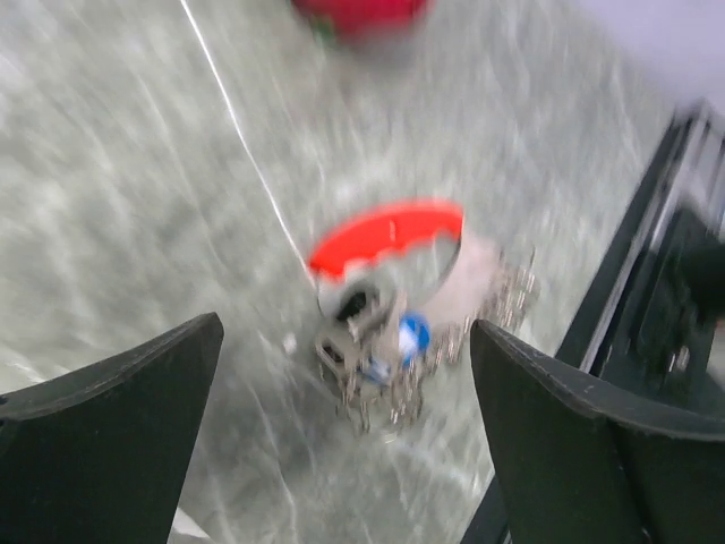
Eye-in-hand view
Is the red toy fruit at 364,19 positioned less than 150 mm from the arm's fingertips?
No.
